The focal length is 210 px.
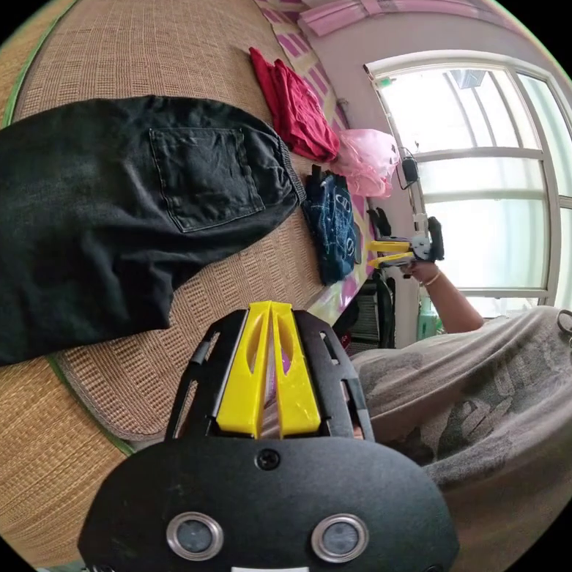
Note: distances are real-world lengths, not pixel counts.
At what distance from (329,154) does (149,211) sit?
0.701 metres

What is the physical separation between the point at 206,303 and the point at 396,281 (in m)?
1.552

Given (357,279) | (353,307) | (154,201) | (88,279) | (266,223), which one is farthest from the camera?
(353,307)

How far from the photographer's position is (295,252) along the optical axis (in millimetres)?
576

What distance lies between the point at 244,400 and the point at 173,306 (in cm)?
28.2

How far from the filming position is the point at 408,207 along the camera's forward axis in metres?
1.353

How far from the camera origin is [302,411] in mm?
63

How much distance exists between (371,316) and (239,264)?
1340 millimetres

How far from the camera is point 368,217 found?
129.3 cm

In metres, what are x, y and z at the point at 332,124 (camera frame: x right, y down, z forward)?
(0.263, -0.884, 0.931)

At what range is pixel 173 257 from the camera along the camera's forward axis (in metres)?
0.264

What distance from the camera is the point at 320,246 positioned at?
64.9cm

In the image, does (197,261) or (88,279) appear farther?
(197,261)

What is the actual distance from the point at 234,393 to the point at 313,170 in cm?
74.9

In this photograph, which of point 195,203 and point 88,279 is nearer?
point 88,279

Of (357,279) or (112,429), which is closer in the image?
(112,429)

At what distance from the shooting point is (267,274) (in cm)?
47.9

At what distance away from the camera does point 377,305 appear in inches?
56.96

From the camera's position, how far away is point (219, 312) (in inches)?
14.48

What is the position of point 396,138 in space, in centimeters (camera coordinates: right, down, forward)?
(83.9, -111.7, 120.9)

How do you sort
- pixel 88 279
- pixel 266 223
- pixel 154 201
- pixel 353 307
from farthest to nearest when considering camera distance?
1. pixel 353 307
2. pixel 266 223
3. pixel 154 201
4. pixel 88 279

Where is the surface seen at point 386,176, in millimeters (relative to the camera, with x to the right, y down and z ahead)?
(530, -581, 939)

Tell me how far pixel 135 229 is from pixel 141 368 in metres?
0.198
